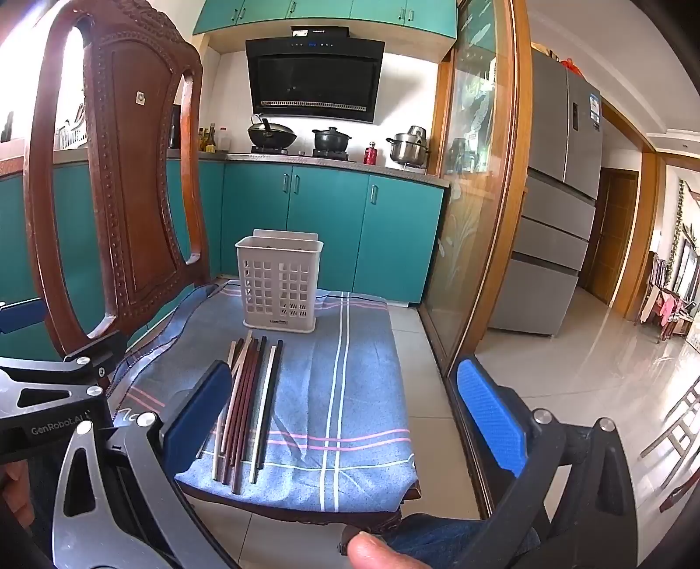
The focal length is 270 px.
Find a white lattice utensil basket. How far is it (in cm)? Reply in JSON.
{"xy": [278, 267], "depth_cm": 43.3}
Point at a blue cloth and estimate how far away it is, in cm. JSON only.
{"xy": [339, 451], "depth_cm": 25.6}
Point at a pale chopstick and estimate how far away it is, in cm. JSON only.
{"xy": [266, 386], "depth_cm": 34.0}
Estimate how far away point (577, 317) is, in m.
1.814
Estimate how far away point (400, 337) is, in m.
1.329
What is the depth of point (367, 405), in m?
0.325
